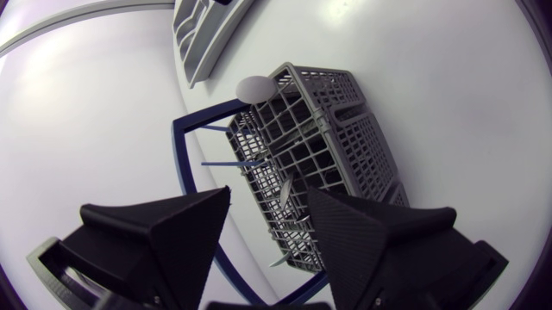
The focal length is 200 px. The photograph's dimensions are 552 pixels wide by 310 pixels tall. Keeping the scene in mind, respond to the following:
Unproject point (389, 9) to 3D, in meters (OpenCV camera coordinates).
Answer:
(0.143, -0.155, 0.158)

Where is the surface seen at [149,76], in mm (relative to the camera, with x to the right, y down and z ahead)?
(-527, -287, 723)

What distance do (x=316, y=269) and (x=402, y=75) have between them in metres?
0.249

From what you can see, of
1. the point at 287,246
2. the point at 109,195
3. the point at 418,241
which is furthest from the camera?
the point at 109,195

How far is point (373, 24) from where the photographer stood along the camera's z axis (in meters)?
0.181

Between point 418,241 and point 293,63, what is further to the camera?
point 293,63

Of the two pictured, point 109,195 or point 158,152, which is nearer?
point 109,195

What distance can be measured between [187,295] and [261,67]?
358 mm

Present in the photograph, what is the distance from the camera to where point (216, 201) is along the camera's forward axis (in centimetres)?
8.6

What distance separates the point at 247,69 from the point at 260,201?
0.270 meters

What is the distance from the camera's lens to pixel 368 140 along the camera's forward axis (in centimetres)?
18.5

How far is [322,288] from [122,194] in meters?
0.647

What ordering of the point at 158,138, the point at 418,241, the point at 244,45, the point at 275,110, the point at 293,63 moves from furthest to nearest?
the point at 158,138 > the point at 244,45 > the point at 293,63 > the point at 275,110 > the point at 418,241

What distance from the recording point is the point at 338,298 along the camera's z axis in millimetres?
63

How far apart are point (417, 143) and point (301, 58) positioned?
206 millimetres

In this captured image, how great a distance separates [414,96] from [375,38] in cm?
8.4

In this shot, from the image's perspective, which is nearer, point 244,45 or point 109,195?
point 244,45

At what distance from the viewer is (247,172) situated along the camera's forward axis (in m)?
0.246

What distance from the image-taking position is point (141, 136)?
61.7 centimetres

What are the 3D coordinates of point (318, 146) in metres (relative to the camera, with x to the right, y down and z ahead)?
(0.042, 0.005, 0.158)

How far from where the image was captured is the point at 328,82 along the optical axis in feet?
0.598

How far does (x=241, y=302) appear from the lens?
53.5 cm

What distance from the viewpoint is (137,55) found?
0.725 metres
